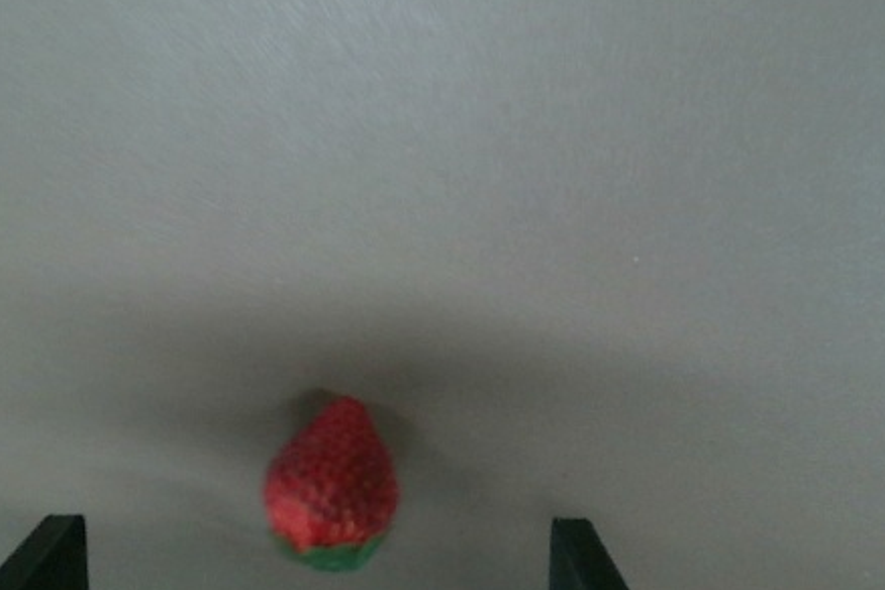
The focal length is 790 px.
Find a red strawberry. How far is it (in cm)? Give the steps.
Pixel: (330, 481)
Edge pixels: (283, 545), (383, 445)
Size in pixels = sqrt((383 - 283)^2 + (545 - 445)^2) = 141 px
Physical size: about 3.2 cm
Distance = focal length * physical size / size in pixels = 790 * 3.2 / 141 = 17.9 cm
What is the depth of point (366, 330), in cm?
19.7
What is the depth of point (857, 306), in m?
0.20
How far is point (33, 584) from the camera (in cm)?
12.6
